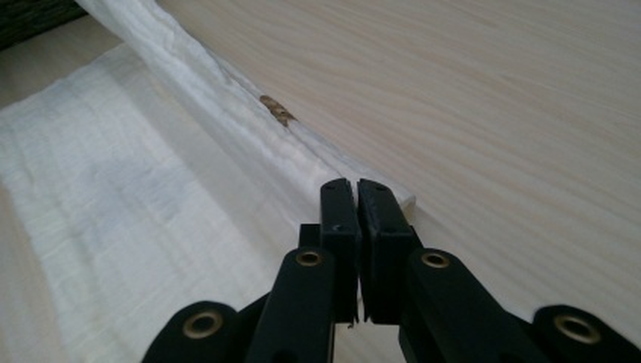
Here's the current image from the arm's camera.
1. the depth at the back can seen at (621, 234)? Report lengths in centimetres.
I don't see the back can anywhere in the frame.
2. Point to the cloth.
(138, 227)
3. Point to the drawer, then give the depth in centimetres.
I'd need a view that shows the drawer, and this one doesn't.
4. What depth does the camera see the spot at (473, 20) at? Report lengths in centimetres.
27.1 cm
